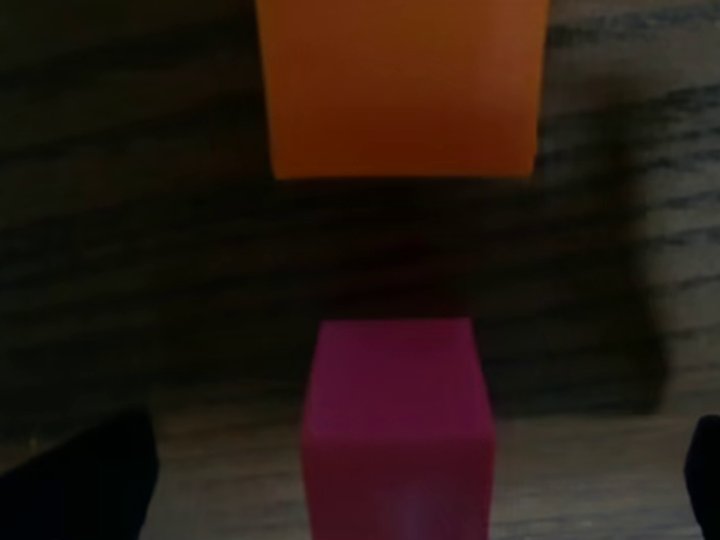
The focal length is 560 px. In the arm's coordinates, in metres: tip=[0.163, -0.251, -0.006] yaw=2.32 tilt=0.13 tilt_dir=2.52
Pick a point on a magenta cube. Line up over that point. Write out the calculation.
Magenta cube: at (396, 431)
Going straight down, the gripper lands at: (413, 411)
Offset right in the image ≈ -0.004 m
Offset up in the image ≈ 0.021 m (as if seen from straight overhead; perspective puts the point's pixel below the landing spot)
Image right, in the arm's axes = (cos(yaw), sin(yaw)) = (cos(2.32), sin(2.32)) = (-0.681, 0.732)
Image up, in the arm's axes = (-sin(yaw), cos(yaw)) = (-0.732, -0.681)
Move = offset right × image right + offset up × image up = -0.004 × (-0.681, 0.732) + 0.021 × (-0.732, -0.681) = (-0.013, -0.017) m
New position = tip + move = (0.163, -0.251) + (-0.013, -0.017) = (0.150, -0.268) m
Length of the move = √((-0.013)² + (-0.017)²) = 0.021 m
Lined up before moving (within 0.02 m)? 0.021 ≥ 0.02, so no
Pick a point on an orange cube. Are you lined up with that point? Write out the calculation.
Orange cube: at (403, 52)
Going straight down, the gripper lands at: (413, 411)
Offset right in the image ≈ -0.002 m
Offset up in the image ≈ 0.067 m
Image right, in the arm's axes = (cos(yaw), sin(yaw)) = (cos(2.32), sin(2.32)) = (-0.681, 0.732)
Image up, in the arm's axes = (-sin(yaw), cos(yaw)) = (-0.732, -0.681)
Move = offset right × image right + offset up × image up = -0.002 × (-0.681, 0.732) + 0.067 × (-0.732, -0.681) = (-0.048, -0.047) m
New position = tip + move = (0.163, -0.251) + (-0.048, -0.047) = (0.115, -0.298) m
Length of the move = √((-0.048)² + (-0.047)²) = 0.067 m
Lined up (within 0.02 m)? 0.067 ≥ 0.02, so no
